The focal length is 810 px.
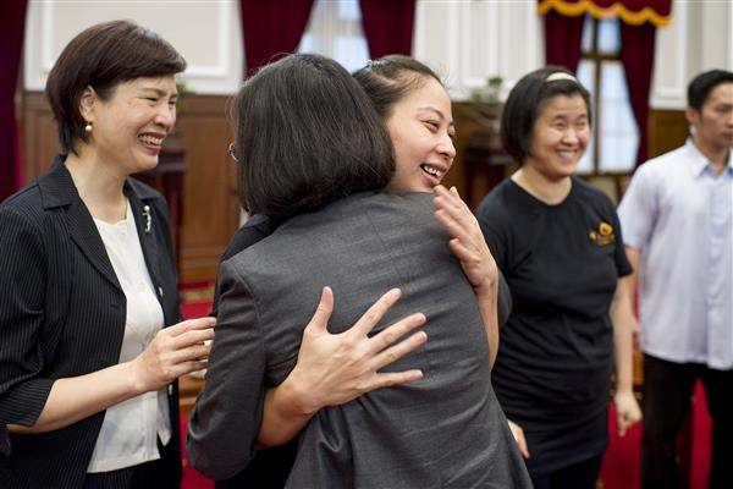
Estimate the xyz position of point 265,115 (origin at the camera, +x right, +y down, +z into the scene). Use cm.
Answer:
(-15, -19, 122)

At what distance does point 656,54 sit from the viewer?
32.5 ft

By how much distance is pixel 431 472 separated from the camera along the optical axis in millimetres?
1158

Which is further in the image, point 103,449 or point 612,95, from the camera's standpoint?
point 612,95

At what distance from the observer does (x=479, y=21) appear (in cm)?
848

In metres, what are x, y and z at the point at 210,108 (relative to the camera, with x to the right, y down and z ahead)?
(-1.35, -1.18, 7.03)

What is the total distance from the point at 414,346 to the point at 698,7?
1028 cm

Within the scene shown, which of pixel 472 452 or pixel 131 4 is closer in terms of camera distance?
pixel 472 452

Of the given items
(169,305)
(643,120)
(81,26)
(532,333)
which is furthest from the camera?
(643,120)

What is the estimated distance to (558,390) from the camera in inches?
84.4

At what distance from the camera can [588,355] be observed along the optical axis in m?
2.16

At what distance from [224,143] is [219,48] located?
0.82 metres

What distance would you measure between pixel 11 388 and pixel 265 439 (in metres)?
0.52

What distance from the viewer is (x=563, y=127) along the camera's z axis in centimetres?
228

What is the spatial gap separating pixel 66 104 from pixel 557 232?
50.2 inches

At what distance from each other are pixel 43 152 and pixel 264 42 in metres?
2.12

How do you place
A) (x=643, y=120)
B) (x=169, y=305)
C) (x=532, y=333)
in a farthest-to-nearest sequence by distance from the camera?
(x=643, y=120)
(x=532, y=333)
(x=169, y=305)

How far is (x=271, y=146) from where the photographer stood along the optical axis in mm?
1210

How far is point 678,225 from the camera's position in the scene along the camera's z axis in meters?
2.89

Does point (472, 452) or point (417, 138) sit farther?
point (417, 138)

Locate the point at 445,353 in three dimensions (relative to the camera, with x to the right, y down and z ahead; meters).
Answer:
(0.12, 0.16, 1.20)

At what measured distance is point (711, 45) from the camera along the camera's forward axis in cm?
1002

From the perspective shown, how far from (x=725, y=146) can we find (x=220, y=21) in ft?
16.6
